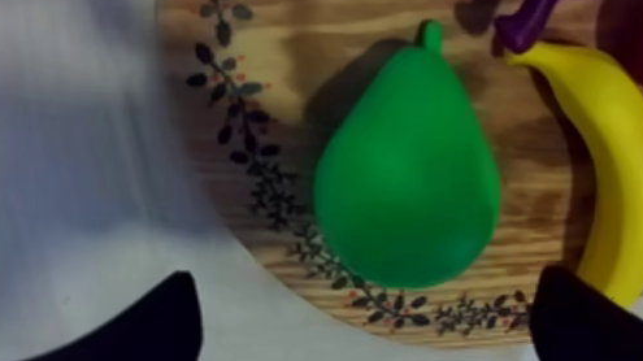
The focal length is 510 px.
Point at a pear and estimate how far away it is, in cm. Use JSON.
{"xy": [408, 182], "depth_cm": 16.3}
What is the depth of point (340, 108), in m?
0.20
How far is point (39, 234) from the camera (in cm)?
19.9
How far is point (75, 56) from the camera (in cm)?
17.5
